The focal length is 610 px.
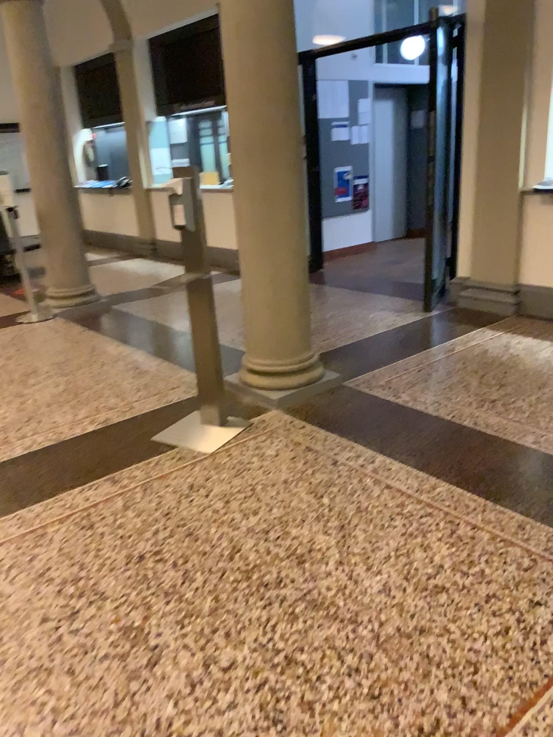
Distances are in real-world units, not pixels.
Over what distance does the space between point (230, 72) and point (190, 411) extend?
5.95ft

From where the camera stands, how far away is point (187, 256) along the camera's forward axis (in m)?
3.04

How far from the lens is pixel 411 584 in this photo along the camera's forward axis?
2.05 metres

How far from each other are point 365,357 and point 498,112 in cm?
221

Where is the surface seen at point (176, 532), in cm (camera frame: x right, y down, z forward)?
(-39, 68, 241)

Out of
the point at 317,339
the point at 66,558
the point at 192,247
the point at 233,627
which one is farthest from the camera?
the point at 317,339

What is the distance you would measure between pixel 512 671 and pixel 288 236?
7.66 feet

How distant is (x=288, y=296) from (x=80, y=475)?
1464mm

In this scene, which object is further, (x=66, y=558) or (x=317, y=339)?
(x=317, y=339)

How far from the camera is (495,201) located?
4.82 m

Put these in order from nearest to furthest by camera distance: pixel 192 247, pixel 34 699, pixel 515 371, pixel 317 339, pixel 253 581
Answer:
1. pixel 34 699
2. pixel 253 581
3. pixel 192 247
4. pixel 515 371
5. pixel 317 339

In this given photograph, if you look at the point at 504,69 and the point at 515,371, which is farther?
the point at 504,69

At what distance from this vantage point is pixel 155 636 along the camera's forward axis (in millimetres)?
1891

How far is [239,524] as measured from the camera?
244 centimetres

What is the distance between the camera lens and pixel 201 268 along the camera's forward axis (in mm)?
3047

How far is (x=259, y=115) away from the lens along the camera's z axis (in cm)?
319

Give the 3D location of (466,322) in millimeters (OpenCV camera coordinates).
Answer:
(1470, -292, 4711)

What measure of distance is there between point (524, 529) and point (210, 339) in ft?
5.79

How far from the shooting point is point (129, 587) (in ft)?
6.95

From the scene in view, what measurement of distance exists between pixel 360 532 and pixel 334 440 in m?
0.80

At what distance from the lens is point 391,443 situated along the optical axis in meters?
3.02

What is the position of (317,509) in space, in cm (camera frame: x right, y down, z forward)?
(17, 61, 251)

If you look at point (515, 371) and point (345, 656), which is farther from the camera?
point (515, 371)
